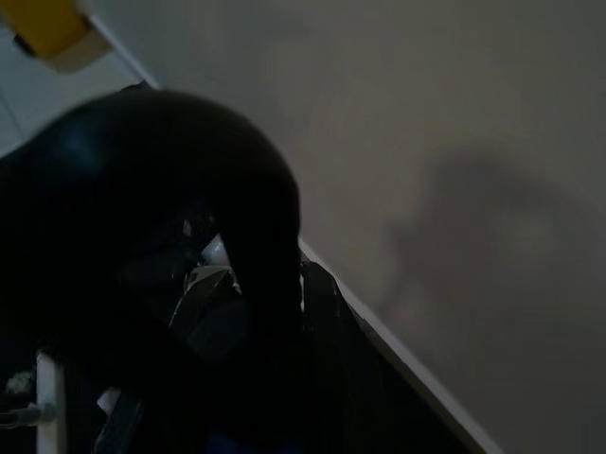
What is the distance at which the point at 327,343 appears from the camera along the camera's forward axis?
0.228ft

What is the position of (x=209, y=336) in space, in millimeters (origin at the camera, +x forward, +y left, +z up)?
(72, 17, -22)

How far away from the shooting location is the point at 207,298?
0.084 meters

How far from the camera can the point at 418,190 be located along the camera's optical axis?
25.7 cm

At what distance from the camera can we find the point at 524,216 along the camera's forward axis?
0.201m

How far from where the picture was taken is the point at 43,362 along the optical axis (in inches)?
26.25

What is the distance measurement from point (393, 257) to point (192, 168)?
0.323 metres

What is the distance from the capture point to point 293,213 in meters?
0.059

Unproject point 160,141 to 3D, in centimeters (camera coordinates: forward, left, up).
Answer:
(4.3, 1.6, 0.9)

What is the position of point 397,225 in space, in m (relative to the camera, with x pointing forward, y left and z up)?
(0.308, -0.077, -0.004)

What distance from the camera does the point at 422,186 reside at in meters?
0.251

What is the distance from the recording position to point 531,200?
0.626 feet

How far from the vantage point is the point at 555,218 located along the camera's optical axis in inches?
7.31
